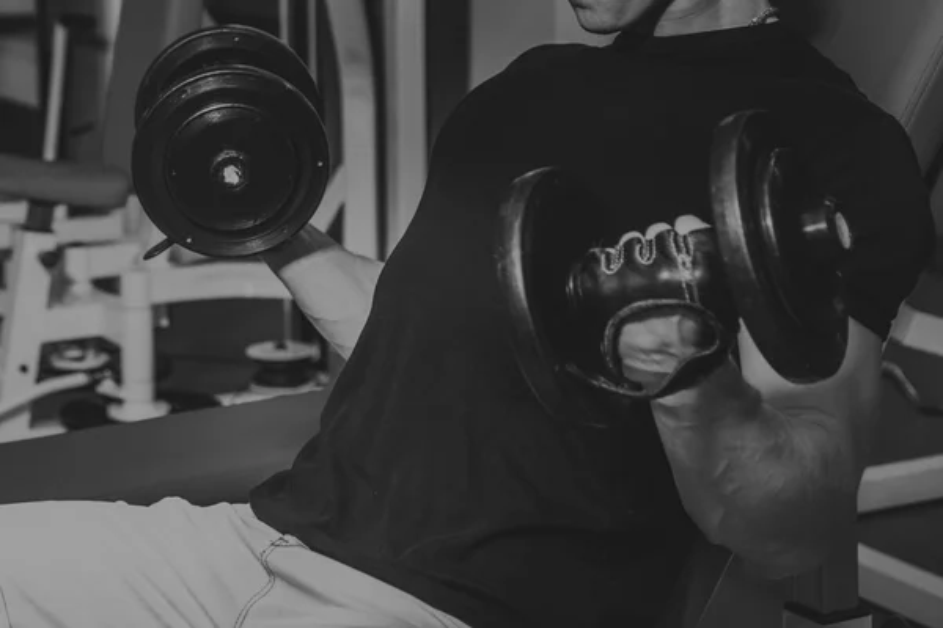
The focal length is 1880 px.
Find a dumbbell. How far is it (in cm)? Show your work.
Position in the image: (750, 253)
Opposite edges: (502, 294), (851, 237)
Span in the image = √((851 - 502)² + (294 - 237)²) = 354 px
True span ≈ 26.8 cm
Distance = focal length · true span / span in the image = 1880 · 26.8 / 354 = 142.3 cm
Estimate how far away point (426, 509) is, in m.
1.811
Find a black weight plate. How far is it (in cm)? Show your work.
Position in the image: (777, 250)
Opposite edges: (736, 115), (814, 379)
Span in the image = √((814 - 736)² + (379 - 115)²) = 275 px
True span ≈ 20.6 cm
Distance = focal length · true span / span in the image = 1880 · 20.6 / 275 = 140.8 cm
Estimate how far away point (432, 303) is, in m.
1.885
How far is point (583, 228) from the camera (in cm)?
154.1
